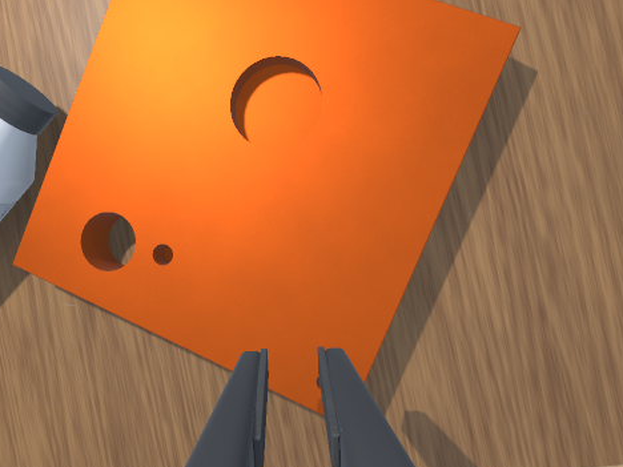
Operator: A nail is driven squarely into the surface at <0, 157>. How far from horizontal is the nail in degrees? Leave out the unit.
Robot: 22
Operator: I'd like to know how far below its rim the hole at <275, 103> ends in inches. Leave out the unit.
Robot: 0.4
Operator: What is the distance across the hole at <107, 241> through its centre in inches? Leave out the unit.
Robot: 1.0
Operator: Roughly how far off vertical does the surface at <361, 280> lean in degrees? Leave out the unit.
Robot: 90
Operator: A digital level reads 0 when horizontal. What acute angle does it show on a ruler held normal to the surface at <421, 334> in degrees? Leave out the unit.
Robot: 90
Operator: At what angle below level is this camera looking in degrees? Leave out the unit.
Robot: 86
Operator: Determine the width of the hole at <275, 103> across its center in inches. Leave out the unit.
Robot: 1.5
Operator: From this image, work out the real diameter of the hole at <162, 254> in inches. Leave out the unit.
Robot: 0.4
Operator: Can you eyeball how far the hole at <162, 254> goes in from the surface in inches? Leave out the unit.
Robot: 0.5
